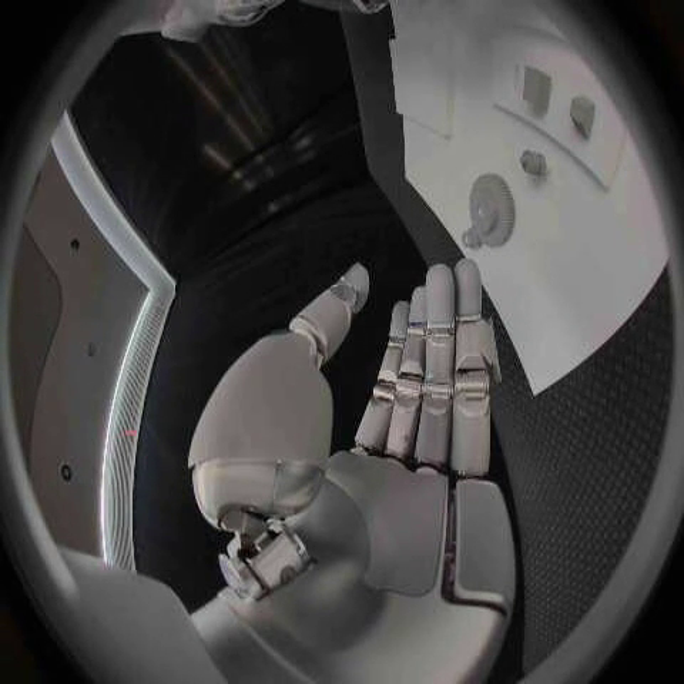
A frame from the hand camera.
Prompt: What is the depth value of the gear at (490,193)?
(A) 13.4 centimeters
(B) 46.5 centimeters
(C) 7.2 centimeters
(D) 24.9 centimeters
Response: (A)

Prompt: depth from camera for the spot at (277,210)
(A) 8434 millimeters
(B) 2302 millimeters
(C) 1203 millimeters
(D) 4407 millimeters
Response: (C)

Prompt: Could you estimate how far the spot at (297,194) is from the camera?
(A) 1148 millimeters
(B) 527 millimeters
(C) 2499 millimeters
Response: (A)

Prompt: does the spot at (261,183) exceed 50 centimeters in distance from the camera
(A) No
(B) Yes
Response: (B)

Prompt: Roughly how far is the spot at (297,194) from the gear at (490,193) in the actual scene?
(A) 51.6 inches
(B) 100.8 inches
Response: (A)

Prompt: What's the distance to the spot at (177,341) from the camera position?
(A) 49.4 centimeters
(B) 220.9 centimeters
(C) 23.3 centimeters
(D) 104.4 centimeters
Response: (D)

